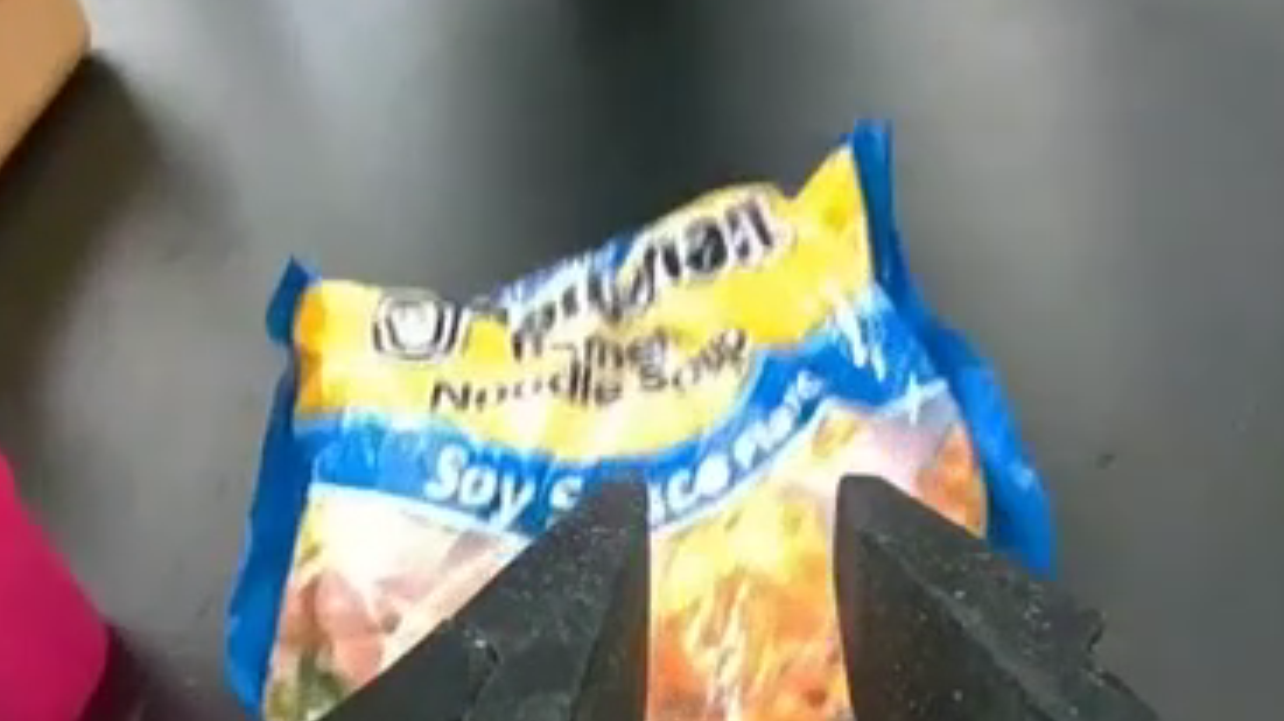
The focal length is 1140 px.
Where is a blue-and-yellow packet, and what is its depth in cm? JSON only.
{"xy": [725, 362], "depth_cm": 20.1}
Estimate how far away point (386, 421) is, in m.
0.209
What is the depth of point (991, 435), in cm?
18.0
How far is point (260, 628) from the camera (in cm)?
19.3
